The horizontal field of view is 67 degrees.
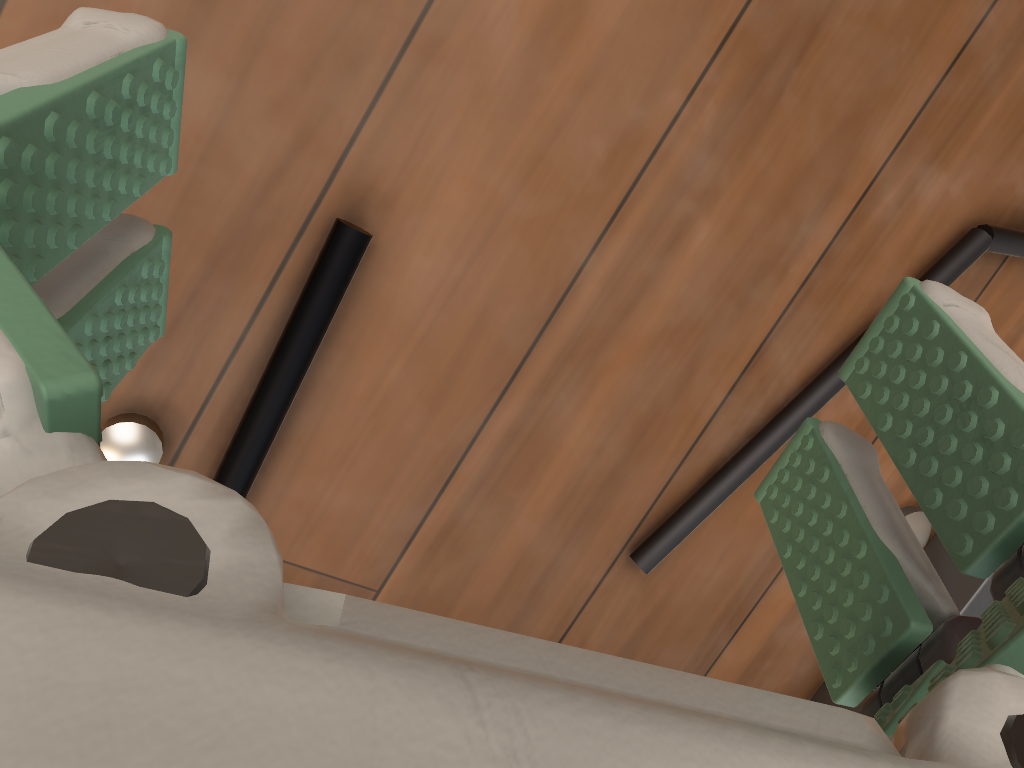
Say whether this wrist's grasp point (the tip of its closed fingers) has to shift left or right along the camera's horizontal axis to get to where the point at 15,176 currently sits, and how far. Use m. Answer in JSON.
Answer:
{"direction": "left", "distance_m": 0.050}

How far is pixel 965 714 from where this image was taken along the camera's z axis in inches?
1.91

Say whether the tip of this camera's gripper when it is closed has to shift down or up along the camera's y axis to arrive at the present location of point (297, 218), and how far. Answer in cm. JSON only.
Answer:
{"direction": "up", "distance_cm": 6.0}

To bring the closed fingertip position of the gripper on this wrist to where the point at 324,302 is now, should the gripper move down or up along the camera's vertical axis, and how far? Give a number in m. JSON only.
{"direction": "up", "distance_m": 0.023}

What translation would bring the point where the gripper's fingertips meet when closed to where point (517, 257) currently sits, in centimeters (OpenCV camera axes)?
(0.1, -4.9, 25.4)

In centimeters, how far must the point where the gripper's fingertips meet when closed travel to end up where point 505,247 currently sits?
25.6

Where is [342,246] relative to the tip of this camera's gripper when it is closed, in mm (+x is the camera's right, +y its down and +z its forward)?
(-75, -46, 206)

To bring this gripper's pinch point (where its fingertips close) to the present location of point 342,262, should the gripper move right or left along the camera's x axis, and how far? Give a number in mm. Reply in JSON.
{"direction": "left", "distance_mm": 76}

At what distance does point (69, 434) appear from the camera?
50mm

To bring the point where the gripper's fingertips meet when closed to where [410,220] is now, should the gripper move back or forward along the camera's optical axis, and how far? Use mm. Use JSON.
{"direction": "forward", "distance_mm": 229}

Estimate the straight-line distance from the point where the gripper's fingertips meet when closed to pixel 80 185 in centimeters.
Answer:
6.5

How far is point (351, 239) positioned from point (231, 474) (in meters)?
0.12

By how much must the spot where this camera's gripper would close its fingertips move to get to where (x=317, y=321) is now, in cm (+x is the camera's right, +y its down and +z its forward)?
(-8.8, -1.4, 21.4)

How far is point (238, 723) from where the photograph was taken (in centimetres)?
3.2

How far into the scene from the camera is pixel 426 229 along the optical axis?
36.2 centimetres

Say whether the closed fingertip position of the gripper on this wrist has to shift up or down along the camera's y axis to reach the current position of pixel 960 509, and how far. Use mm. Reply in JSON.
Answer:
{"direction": "down", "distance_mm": 30}

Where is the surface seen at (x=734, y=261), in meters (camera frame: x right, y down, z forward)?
(0.123, -0.068, 0.427)

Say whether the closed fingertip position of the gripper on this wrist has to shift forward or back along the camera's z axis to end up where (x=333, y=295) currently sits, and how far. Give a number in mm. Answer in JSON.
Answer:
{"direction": "forward", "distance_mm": 212}
